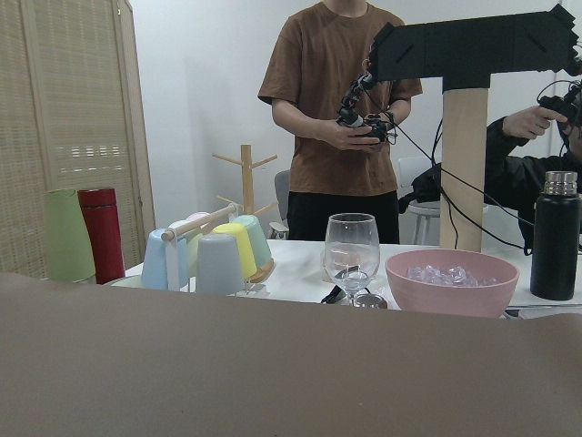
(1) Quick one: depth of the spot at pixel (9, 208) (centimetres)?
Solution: 128.6
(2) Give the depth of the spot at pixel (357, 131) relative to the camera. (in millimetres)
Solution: 1222
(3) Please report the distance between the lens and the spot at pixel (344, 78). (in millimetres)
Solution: 1372
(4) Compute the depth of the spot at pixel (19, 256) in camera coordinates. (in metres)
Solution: 1.324
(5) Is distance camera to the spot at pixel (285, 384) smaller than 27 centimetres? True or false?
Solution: False.
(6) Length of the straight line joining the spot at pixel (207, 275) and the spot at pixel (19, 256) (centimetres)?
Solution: 101.4
